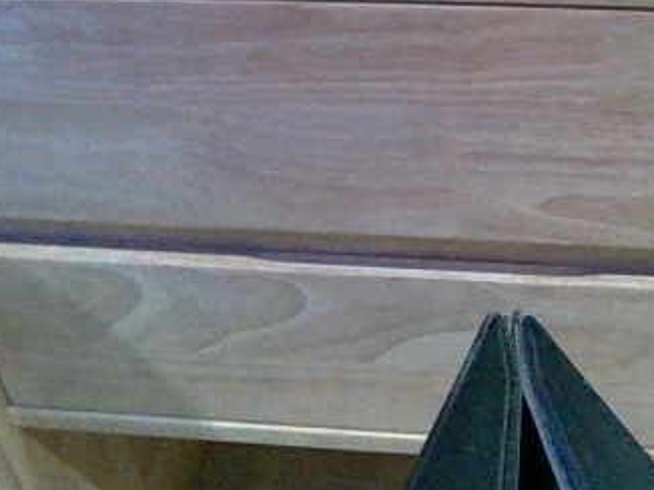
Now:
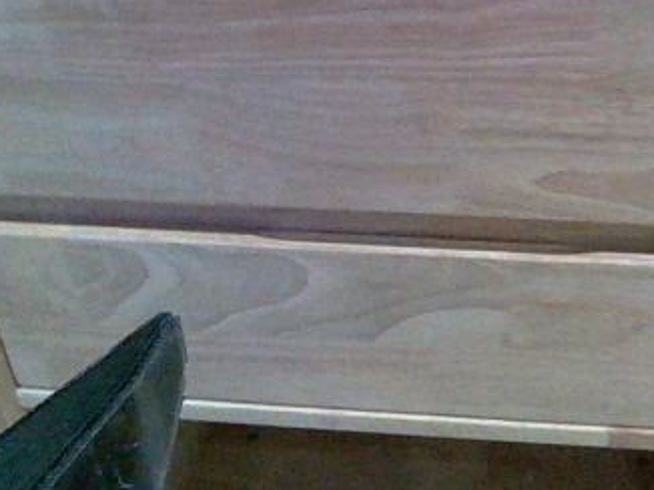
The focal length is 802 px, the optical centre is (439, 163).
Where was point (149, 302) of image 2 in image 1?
[142, 324]
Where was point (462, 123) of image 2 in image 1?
[463, 147]
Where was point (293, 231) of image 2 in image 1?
[290, 254]
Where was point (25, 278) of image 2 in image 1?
[15, 299]
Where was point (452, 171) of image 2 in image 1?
[453, 195]
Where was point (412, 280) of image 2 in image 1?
[412, 303]
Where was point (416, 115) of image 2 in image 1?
[415, 139]
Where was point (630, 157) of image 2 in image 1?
[639, 181]
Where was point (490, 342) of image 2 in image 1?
hidden
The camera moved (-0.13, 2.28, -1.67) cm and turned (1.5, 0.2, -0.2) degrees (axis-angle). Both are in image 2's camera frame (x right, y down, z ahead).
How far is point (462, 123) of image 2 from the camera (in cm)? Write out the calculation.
In image 1: (463, 147)
Lens distortion: small
With the camera's turn undone = (463, 147) rotated by (-1.5, -0.2, 0.2) degrees = (460, 168)
Shift in y = 168 − 123 = 45 px
Pixels from centre = 168 − 163 = 5 px
Depth = (focal length × move down − pixels from centre × move ahead) ÷ shift = (802 × 2.28 − 5 × (-1.67)) ÷ 45 = (1828.56 − (-8.35)) ÷ 45 = 1836.91 ÷ 45 = 40.8 cm
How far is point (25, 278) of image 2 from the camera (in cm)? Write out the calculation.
In image 1: (15, 299)
Lens distortion: small
With the camera's turn undone = (15, 299) rotated by (-1.5, -0.2, 0.2) degrees = (9, 319)
Shift in y = 319 − 278 = 41 px
Pixels from centre = 319 − 163 = 156 px
Depth = (focal length × move down − pixels from centre × move ahead) ÷ shift = (802 × 2.28 − 156 × (-1.67)) ÷ 41 = (1828.56 − (-260.52)) ÷ 41 = 2089.08 ÷ 41 = 51.0 cm
